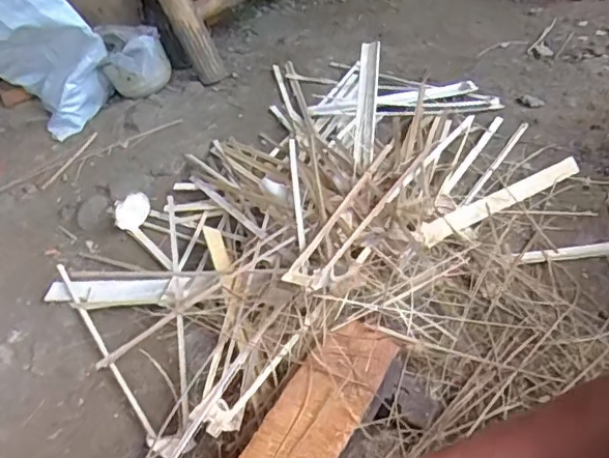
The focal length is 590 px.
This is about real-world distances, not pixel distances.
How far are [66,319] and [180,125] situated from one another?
24.77 inches

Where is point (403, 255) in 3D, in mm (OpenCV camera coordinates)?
(161, 42, 953)

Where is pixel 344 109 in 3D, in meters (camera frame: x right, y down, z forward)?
(0.101, -0.302, 1.467)

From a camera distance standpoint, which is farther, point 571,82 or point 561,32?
point 561,32

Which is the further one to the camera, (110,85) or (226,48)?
(226,48)

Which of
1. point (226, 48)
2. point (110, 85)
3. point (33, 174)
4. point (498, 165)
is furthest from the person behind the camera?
point (226, 48)

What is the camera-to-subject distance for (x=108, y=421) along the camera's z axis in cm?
90.9

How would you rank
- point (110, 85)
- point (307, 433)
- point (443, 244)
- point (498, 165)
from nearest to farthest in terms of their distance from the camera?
point (307, 433)
point (443, 244)
point (498, 165)
point (110, 85)

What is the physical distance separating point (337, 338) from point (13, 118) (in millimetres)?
1212

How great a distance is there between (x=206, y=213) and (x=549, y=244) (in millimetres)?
678

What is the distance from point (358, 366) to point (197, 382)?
25.8cm

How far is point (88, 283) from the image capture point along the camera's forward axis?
1.09 metres

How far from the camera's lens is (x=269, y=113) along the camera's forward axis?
57.86 inches

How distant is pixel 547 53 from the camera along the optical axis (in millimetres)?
1794

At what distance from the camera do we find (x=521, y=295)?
3.267ft

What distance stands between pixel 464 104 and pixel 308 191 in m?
0.63

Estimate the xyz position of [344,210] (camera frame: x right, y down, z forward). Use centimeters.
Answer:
(7.0, -3.2, 102.2)

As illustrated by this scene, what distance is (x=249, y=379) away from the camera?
0.88 meters

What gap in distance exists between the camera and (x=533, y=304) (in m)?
0.99

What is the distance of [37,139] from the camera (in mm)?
1532

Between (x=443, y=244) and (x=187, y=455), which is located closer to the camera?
(x=187, y=455)

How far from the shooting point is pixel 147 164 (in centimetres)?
137.8

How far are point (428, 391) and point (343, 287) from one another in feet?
0.67
